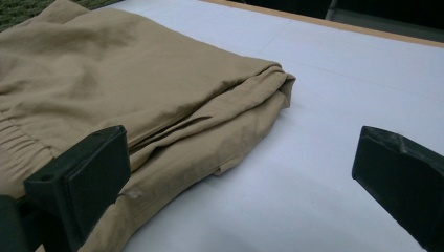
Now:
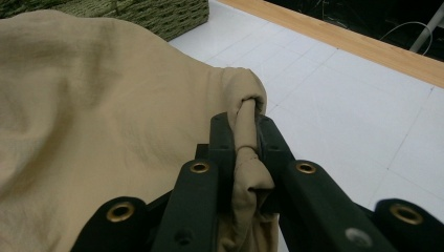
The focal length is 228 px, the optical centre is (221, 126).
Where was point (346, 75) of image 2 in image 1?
[236, 17]
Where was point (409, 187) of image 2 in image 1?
[272, 58]
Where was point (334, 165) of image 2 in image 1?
hidden
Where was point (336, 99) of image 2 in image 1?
[228, 27]
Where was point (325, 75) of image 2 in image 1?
[221, 18]
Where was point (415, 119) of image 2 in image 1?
[279, 32]
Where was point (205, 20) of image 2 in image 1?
out of view
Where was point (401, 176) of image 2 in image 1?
[267, 54]
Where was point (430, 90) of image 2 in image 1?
[290, 21]
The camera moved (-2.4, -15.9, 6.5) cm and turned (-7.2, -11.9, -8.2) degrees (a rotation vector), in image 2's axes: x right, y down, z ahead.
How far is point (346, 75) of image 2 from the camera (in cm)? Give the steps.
Same point in image 1: (236, 17)
Lens distortion: small
Corrected for the turn = (236, 17) rotated by (7.2, 11.9, 8.2) degrees = (308, -19)
Parallax in y = -19 - 75 = -94 px
Pixels from centre = -19 - 126 = -145 px
Depth = (focal length * move down - pixels from centre * move ahead) / parallax = (228 * (-15.9) - (-145) * 6.5) / (-94) = (-3625.2 - (-942.5)) / (-94) = -2682.7 / (-94) = 28.5 cm
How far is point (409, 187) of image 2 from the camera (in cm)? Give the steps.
Same point in image 1: (272, 58)
Lens distortion: small
Corrected for the turn = (272, 58) rotated by (7.2, 11.9, 8.2) degrees = (342, 31)
Parallax in y = 31 - 187 = -156 px
Pixels from centre = 31 - 126 = -95 px
Depth = (focal length * move down - pixels from centre * move ahead) / parallax = (228 * (-15.9) - (-95) * 6.5) / (-156) = (-3625.2 - (-617.5)) / (-156) = -3007.7 / (-156) = 19.3 cm
